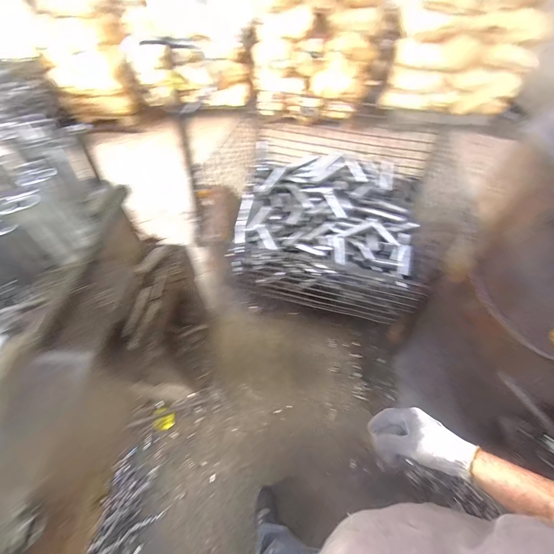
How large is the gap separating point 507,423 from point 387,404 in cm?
56.3

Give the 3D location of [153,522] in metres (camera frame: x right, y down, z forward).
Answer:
(-0.470, 0.935, 1.088)

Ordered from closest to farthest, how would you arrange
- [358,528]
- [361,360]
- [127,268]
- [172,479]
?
[358,528] < [127,268] < [172,479] < [361,360]

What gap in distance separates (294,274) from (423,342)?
0.67m

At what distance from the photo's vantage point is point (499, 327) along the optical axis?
80.4 cm

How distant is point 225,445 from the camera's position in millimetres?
1252

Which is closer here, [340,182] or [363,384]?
[363,384]

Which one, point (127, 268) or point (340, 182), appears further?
point (340, 182)

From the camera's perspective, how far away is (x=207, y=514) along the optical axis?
43.86 inches

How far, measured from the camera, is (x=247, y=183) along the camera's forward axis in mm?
1593

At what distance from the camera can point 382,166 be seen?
1528 mm

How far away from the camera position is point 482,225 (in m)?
0.92

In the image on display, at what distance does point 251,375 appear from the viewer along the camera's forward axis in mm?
1461

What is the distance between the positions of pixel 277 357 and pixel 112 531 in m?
0.91

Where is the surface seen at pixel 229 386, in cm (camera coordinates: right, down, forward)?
(-23.7, 54.4, 142.1)

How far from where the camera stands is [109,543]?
103.4cm

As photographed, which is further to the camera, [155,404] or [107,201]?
[155,404]

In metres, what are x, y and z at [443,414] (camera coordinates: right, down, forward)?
(0.735, 0.604, 1.257)

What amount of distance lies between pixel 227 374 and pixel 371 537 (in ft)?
3.90

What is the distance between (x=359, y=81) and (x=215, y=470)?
275.5 cm

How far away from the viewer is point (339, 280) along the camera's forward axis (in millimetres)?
1340

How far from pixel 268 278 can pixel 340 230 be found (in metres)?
0.49

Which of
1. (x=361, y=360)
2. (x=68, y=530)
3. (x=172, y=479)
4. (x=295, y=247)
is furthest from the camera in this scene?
(x=295, y=247)
